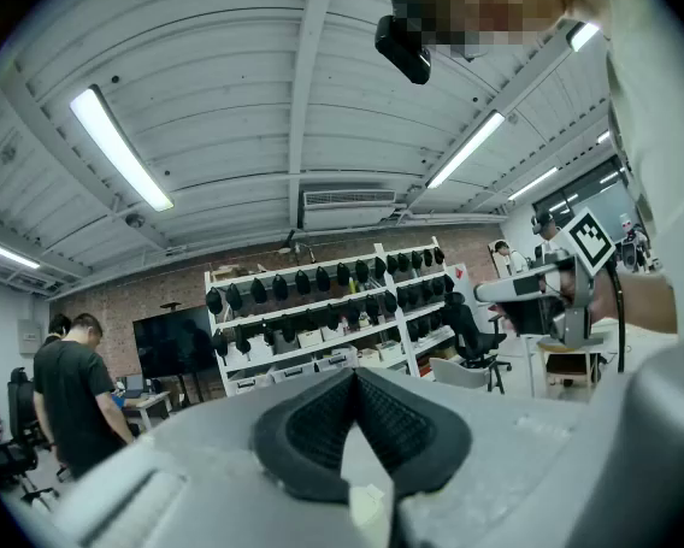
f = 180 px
How far away from the viewer does the surface at column 501, row 165 sit in metres? Round it. Just the number.
Answer:
2.2
For this image, determine the depth of the surface at column 429, row 325. I need it in metres. Round it. Just the number.
Answer:
2.0
is the surface at column 319, row 183 behind the surface at column 245, row 284 depth-wise
Answer:
Yes
How far is the surface at column 332, row 361 from where the picture was taken in metres? Round it. Just the number.
Answer:
1.6
